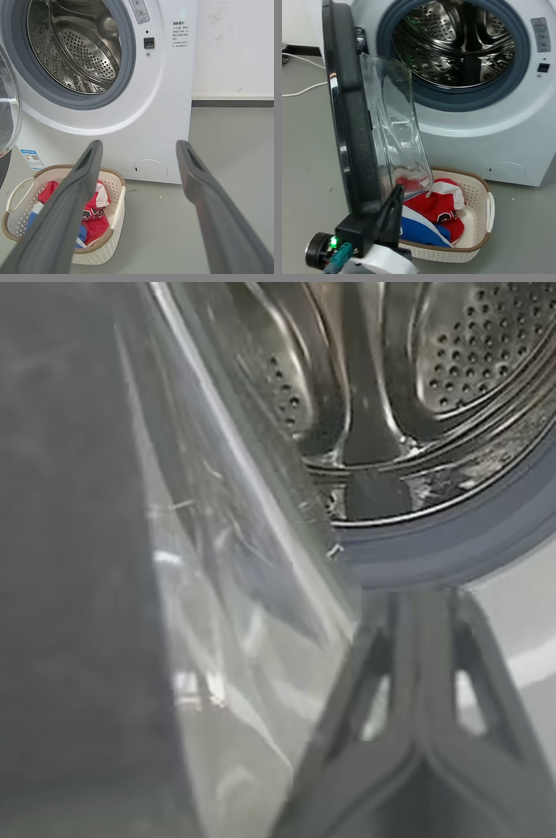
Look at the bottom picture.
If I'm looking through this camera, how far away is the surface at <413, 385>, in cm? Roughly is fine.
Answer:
91 centimeters
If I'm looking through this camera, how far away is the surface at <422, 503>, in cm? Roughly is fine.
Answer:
57 centimeters
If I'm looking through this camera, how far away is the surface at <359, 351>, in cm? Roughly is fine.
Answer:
89 centimeters
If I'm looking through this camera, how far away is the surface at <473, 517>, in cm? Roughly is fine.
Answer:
56 centimeters
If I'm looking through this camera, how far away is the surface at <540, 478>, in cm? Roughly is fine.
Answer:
53 centimeters
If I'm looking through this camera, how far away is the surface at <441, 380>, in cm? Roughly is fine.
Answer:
91 centimeters
